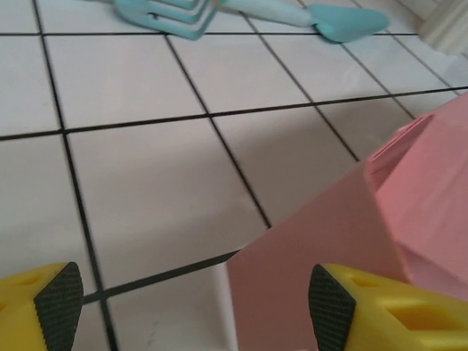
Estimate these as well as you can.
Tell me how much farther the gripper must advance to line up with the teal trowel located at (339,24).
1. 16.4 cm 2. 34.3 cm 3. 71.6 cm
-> 2. 34.3 cm
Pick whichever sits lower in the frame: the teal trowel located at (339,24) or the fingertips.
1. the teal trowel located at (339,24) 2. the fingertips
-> 2. the fingertips
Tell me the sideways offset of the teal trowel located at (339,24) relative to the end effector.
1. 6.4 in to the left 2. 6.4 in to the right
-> 2. 6.4 in to the right
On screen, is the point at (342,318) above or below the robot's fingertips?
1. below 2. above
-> 1. below
